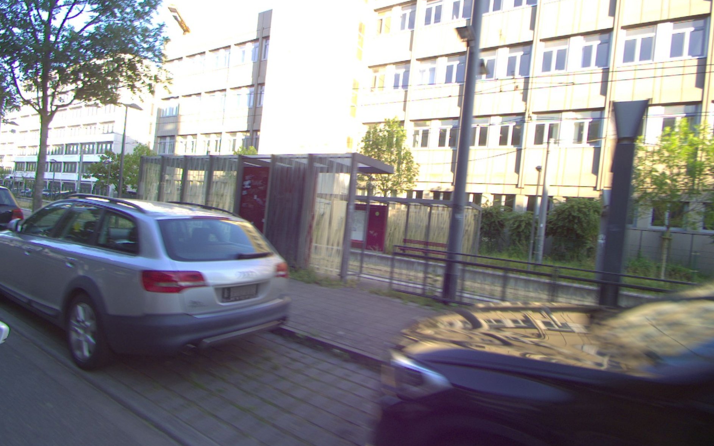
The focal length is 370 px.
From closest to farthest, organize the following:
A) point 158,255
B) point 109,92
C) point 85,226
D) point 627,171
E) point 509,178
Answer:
point 158,255 → point 85,226 → point 627,171 → point 109,92 → point 509,178

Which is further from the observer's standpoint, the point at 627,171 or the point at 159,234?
the point at 627,171

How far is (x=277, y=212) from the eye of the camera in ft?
30.1

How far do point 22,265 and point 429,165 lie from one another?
86.5 feet

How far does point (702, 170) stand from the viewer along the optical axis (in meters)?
13.4

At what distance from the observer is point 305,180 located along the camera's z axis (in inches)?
349

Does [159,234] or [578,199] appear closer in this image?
[159,234]

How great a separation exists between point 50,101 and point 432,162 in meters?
24.1

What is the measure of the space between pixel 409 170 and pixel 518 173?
867 centimetres

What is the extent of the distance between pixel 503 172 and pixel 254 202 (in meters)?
20.3

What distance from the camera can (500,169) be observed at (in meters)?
25.5

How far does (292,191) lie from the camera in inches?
355

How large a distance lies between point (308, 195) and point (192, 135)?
41.0 m

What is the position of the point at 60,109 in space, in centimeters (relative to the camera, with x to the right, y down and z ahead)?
(-546, -201, 696)

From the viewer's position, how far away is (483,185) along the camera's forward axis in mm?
25927

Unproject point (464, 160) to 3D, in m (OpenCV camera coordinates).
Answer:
(1.94, -1.08, 6.76)

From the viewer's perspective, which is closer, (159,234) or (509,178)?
(159,234)

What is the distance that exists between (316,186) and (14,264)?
5.66m

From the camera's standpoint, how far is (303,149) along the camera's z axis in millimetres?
31180

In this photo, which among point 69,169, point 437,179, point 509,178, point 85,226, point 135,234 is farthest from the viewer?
point 69,169

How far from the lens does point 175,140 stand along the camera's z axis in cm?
4567

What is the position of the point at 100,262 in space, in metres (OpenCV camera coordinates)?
(-2.25, 0.33, 3.27)

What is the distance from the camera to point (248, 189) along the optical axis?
9865mm
